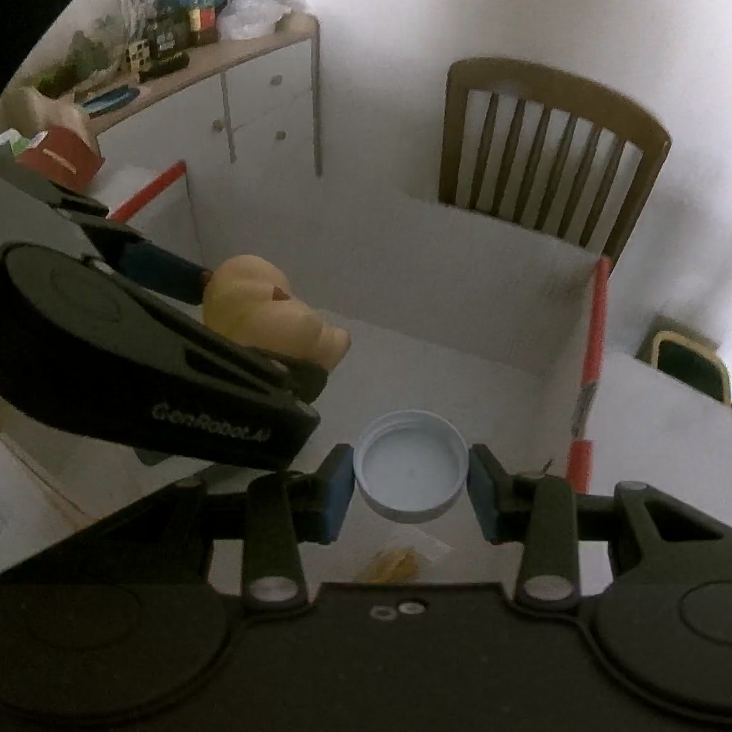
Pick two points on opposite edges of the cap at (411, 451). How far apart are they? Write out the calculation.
Actual size ≈ 3.6 cm
Opposite edges: (411, 409), (411, 523)
Apparent size = 523 - 409 = 114 px
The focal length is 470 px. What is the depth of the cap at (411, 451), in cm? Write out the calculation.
Depth = focal length · actual size / apparent size = 470 · 3.6 / 114 = 14.8 cm
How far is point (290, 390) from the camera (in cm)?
14.0
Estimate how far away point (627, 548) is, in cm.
7.4
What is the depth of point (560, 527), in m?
0.07
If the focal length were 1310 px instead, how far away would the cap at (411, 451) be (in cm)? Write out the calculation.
Depth = focal length · actual size / apparent size = 1310 · 3.6 / 114 = 41.4 cm
